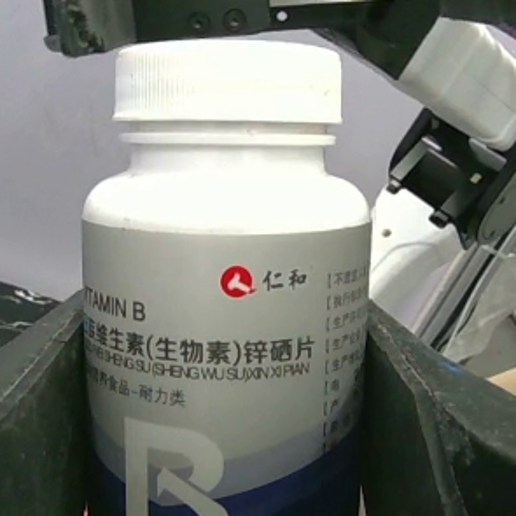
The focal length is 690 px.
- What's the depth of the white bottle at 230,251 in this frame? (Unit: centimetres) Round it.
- The depth is 10 centimetres.
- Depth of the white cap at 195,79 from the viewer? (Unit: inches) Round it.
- Around 4 inches.
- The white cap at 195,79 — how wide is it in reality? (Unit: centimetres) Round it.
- Looks like 1 centimetre.
